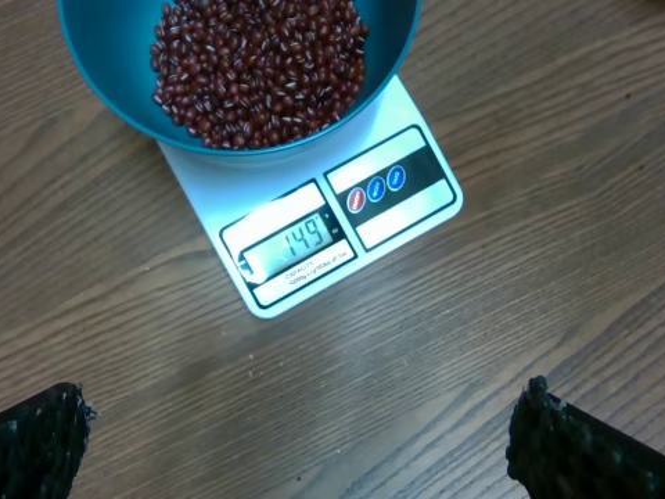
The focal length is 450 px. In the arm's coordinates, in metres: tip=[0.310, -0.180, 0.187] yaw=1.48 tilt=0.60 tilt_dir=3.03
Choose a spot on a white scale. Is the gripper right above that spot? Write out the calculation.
White scale: pixel (417, 180)
Where the gripper would land: (300, 346)
Error right in the picture ≈ 0.072 m
Error up in the picture ≈ 0.103 m
Picture right, in the arm's axes = (cos(yaw), sin(yaw)) = (cos(1.48), sin(1.48)) = (0.091, 0.996)
Picture up, in the arm's axes = (-sin(yaw), cos(yaw)) = (-0.996, 0.091)
Move = error right · picture right + error up · picture up = 0.072 · (0.091, 0.996) + 0.103 · (-0.996, 0.091) = (-0.096, 0.081) m
Target = tip + move = (0.310, -0.180) + (-0.096, 0.081) = (0.214, -0.099) m
Distance to move = √((-0.096)² + 0.081²) = 0.126 m
Lined up (within 0.02 m)? 0.126 ≥ 0.02, so no
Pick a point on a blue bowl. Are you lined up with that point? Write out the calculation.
Blue bowl: pixel (99, 69)
Where the gripper would land: (300, 346)
Error right in the picture ≈ -0.097 m
Error up in the picture ≈ 0.133 m
Picture right, in the arm's axes = (cos(yaw), sin(yaw)) = (cos(1.48), sin(1.48)) = (0.091, 0.996)
Picture up, in the arm's axes = (-sin(yaw), cos(yaw)) = (-0.996, 0.091)
Move = error right · picture right + error up · picture up = -0.097 · (0.091, 0.996) + 0.133 · (-0.996, 0.091) = (-0.141, -0.085) m
Target = tip + move = (0.310, -0.180) + (-0.141, -0.085) = (0.169, -0.265) m
Distance to move = √((-0.141)² + (-0.085)²) = 0.165 m
Lined up (within 0.02 m)? 0.165 ≥ 0.02, so no
